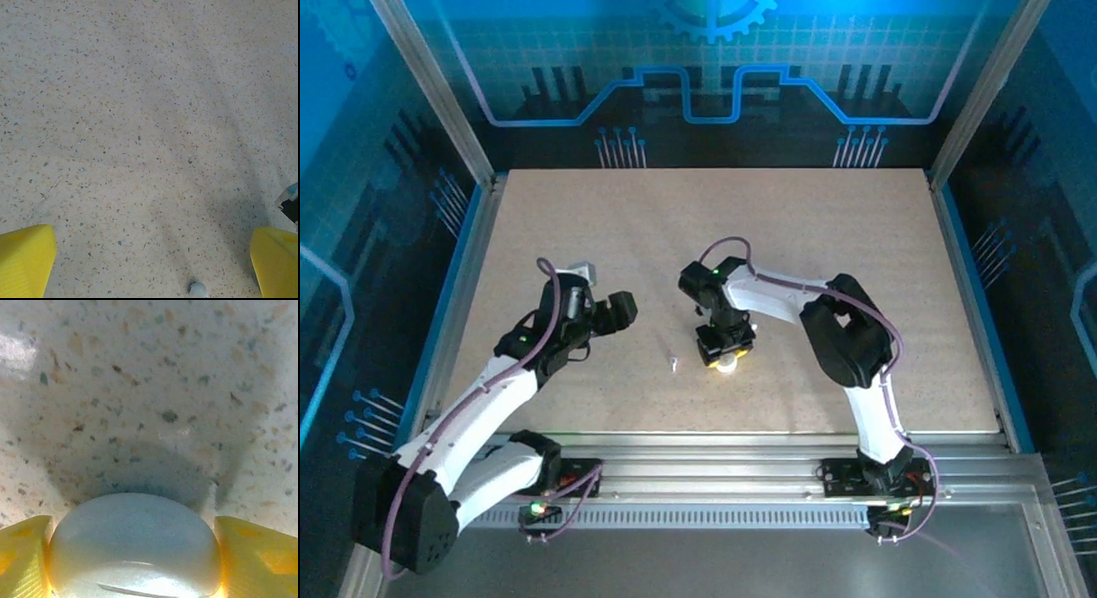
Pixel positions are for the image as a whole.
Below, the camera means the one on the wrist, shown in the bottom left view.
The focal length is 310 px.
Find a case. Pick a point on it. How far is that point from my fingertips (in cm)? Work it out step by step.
Where the fingertips would meet: pixel (135, 533), depth ~ 9.3 cm
Case: pixel (134, 545), depth ~ 7.1 cm
Forward = object depth - fingertip depth = 7.1 - 9.3 = -2.2 cm
Right of the fingertips ~ 0.0 cm
Down from the fingertips ~ -0.5 cm
Distance = sqrt(forward**2 + right**2 + down**2) = sqrt((-2.2)**2 + 0.0**2 + (-0.5)**2) = 2.3 cm
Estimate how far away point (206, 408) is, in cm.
7.3
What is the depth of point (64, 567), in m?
0.075
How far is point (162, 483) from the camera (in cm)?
8.7
